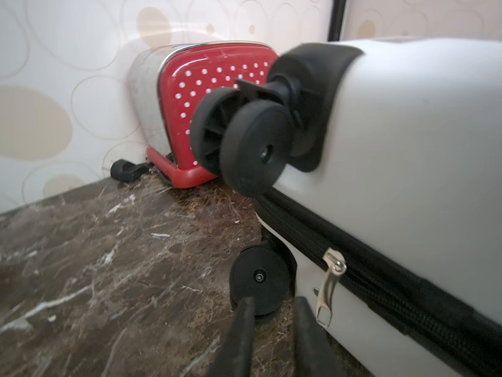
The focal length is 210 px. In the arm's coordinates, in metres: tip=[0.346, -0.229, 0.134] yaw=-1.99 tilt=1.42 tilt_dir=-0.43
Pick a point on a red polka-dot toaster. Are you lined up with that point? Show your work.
Red polka-dot toaster: pixel (174, 73)
Spot straight below the gripper: below the picture
Gap right in the picture ~ -0.133 m
Gap up in the picture ~ 0.264 m
Picture right, in the arm's axes = (cos(yaw), sin(yaw)) = (cos(-1.99), sin(-1.99)) = (-0.407, -0.913)
Picture up, in the arm's axes = (-sin(yaw), cos(yaw)) = (0.913, -0.407)
Move = gap right * picture right + gap up * picture up = -0.133 * (-0.407, -0.913) + 0.264 * (0.913, -0.407) = (0.295, 0.014) m
Goal = tip + move = (0.346, -0.229) + (0.295, 0.014) = (0.641, -0.215) m
Distance to move = sqrt(0.295**2 + 0.014**2) = 0.295 m
Lined up (within 0.02 m)? 0.295 >= 0.02, so no
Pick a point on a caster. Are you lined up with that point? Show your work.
Caster: pixel (260, 278)
Spot straight below the gripper: below the picture
Gap right in the picture ~ -0.010 m
Gap up in the picture ~ 0.068 m
Picture right, in the arm's axes = (cos(yaw), sin(yaw)) = (cos(-1.99), sin(-1.99)) = (-0.407, -0.913)
Picture up, in the arm's axes = (-sin(yaw), cos(yaw)) = (0.913, -0.407)
Move = gap right * picture right + gap up * picture up = -0.010 * (-0.407, -0.913) + 0.068 * (0.913, -0.407) = (0.066, -0.019) m
Goal = tip + move = (0.346, -0.229) + (0.066, -0.019) = (0.412, -0.248) m
Distance to move = sqrt(0.066**2 + (-0.019)**2) = 0.069 m
Lined up (within 0.02 m)? 0.069 >= 0.02, so no
